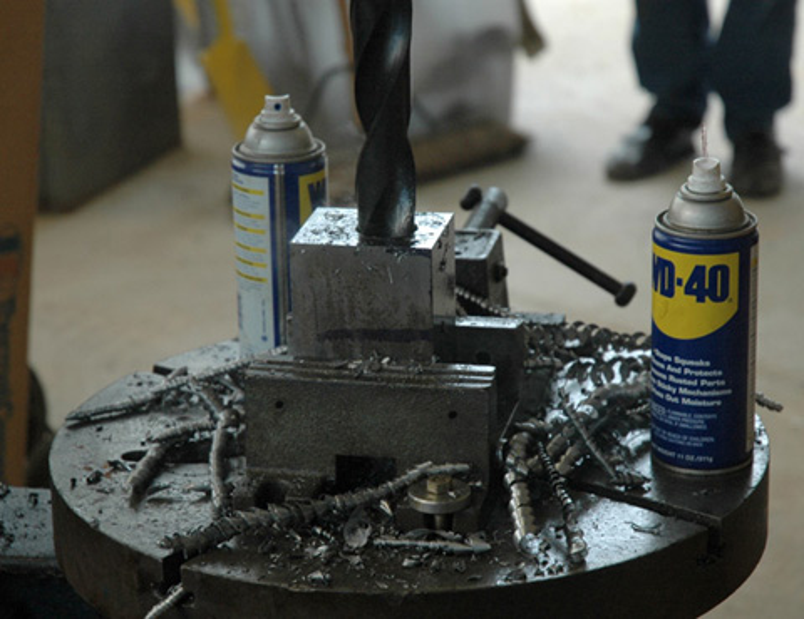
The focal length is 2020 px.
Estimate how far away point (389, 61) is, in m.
1.381
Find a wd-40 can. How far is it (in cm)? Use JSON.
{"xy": [706, 328], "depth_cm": 136.9}
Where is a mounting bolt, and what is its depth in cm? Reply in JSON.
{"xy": [439, 499], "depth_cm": 133.4}
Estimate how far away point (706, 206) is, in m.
1.359
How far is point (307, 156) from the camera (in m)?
1.601
